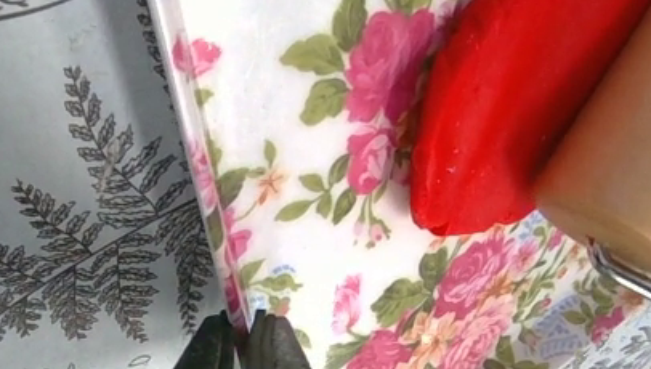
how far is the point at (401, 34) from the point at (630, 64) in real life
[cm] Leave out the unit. 6.5
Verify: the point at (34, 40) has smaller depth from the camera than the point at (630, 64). Yes.
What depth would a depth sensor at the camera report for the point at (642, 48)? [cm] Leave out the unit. 17.7
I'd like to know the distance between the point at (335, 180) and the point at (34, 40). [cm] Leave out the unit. 7.3
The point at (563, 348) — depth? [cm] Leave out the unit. 27.6
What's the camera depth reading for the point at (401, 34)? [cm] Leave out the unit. 14.8
